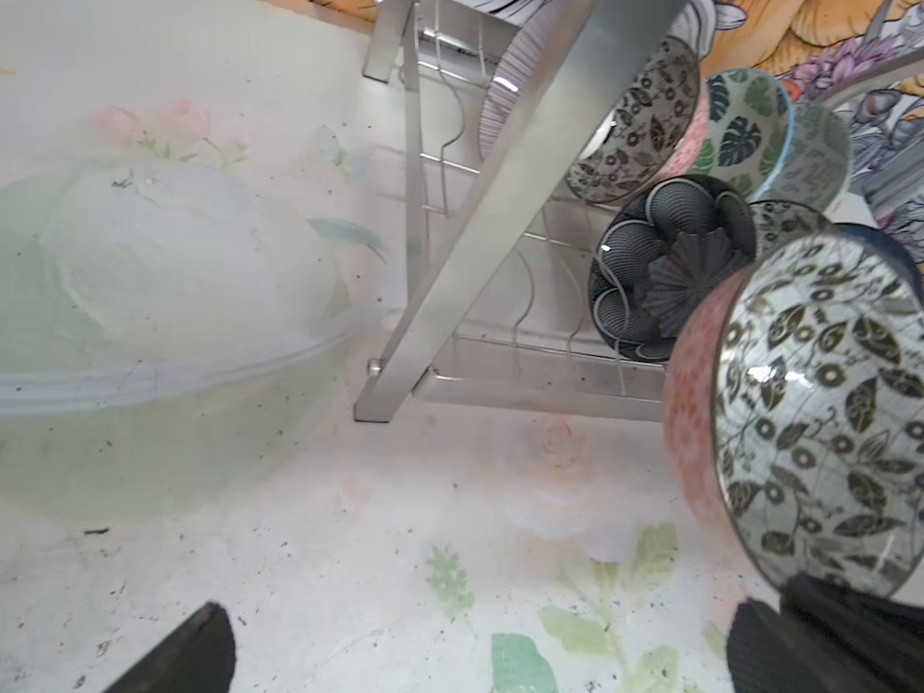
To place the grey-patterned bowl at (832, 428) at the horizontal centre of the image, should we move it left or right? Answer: left
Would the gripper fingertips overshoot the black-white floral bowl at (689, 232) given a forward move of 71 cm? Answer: yes
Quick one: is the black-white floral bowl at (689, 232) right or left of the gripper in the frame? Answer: right
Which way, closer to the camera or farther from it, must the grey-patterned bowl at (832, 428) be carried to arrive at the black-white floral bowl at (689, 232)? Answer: farther
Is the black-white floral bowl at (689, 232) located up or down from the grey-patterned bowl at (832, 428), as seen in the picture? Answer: up
